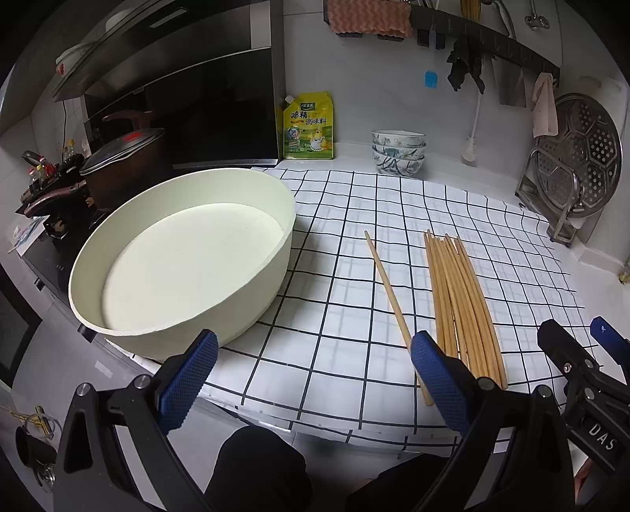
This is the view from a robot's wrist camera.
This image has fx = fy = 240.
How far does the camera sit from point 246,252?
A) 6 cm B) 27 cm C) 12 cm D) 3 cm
B

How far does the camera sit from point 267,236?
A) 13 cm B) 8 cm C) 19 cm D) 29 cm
D

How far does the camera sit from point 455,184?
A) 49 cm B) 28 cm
A

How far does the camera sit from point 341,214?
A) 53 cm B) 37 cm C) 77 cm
B

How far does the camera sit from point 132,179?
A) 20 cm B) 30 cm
B

